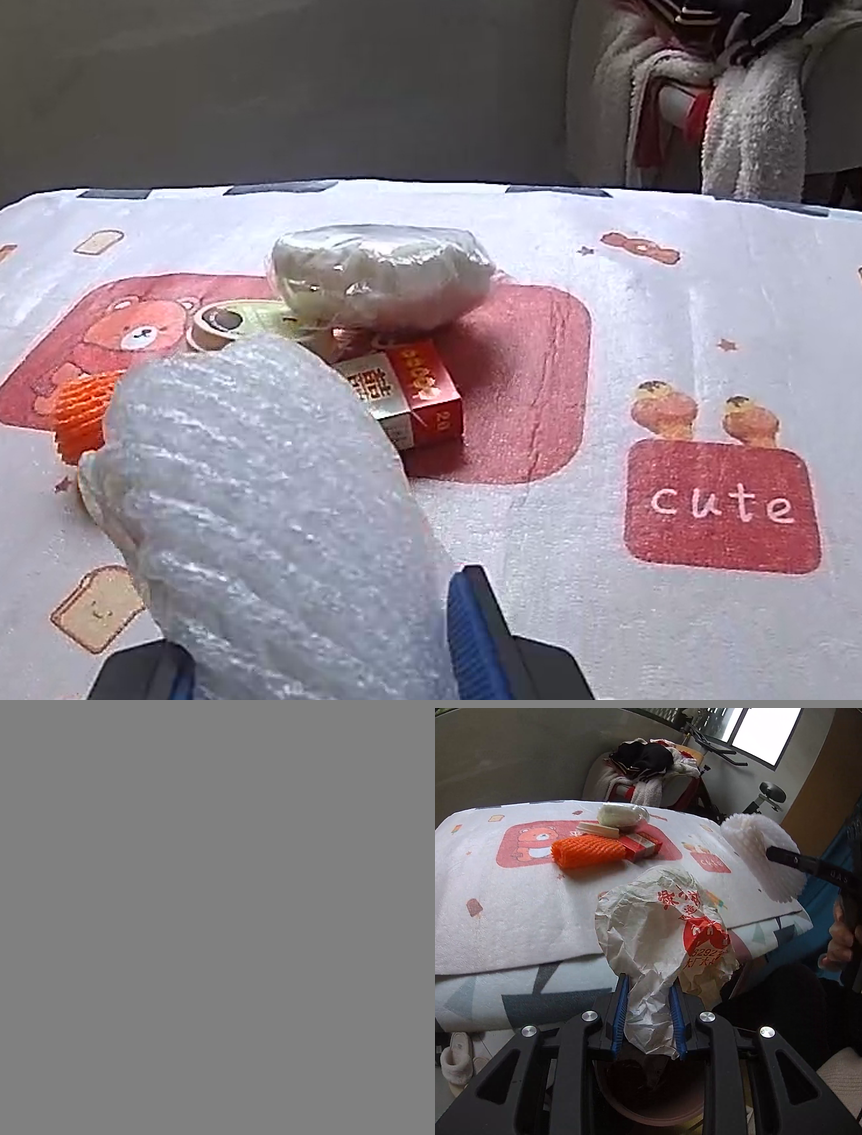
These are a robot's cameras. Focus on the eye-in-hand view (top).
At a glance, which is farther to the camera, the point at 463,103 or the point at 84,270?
the point at 463,103

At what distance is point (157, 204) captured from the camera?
661 millimetres

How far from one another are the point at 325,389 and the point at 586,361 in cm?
29.4

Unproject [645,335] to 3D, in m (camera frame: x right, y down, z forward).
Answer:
(0.128, -0.010, 0.416)

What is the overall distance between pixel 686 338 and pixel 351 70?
0.995m

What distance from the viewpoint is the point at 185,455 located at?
0.337 ft

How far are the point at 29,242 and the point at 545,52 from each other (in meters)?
1.012

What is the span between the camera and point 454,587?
0.109m

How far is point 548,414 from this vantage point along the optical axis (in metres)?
0.368

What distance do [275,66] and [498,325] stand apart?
94.3cm

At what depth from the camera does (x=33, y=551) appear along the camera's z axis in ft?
1.030

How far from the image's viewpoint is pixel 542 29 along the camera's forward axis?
4.111ft

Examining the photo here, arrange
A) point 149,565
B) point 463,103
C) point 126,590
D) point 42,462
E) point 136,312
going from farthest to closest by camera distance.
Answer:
point 463,103 > point 136,312 > point 42,462 > point 126,590 > point 149,565

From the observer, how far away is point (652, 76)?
3.423 ft

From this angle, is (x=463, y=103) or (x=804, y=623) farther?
(x=463, y=103)

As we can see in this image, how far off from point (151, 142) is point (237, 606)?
50.01 inches

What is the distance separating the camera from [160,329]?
46.9 cm

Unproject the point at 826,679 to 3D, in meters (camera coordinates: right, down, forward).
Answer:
(0.159, 0.122, 0.229)

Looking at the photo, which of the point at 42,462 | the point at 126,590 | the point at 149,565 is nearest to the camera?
the point at 149,565

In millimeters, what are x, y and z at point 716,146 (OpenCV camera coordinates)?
(403, -288, 923)

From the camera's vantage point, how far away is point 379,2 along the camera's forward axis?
116.1 cm

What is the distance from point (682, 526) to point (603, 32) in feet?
3.506
